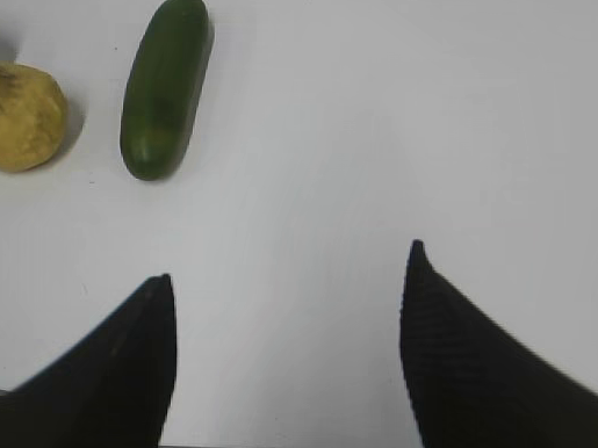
Is the cucumber seen at <166, 86> less than 72 cm away from where the picture was taken?
A. Yes B. No
A.
what is distance of the spot at pixel <364, 244> to the camera
A. 9.5 cm B. 37.8 cm C. 18.9 cm D. 4.7 cm
B.
Give the depth of the pear seen at <6, 112> relative to the camera.
A. 50.3 cm B. 35.8 cm
B.
Is the spot at pixel <69, 310> set back farther from the camera than the spot at pixel <164, 12>?
A. Yes B. No
B.
